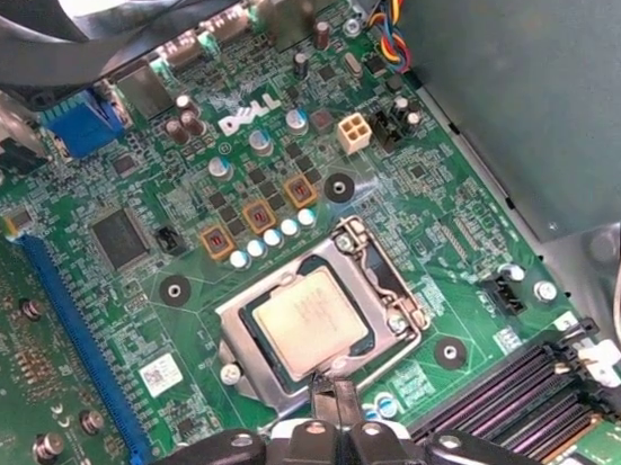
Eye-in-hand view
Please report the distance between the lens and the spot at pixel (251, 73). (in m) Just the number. 0.183
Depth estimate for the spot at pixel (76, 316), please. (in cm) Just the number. 16.1
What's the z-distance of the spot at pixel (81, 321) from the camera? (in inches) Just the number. 6.4
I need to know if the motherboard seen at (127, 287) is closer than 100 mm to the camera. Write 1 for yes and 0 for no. 0
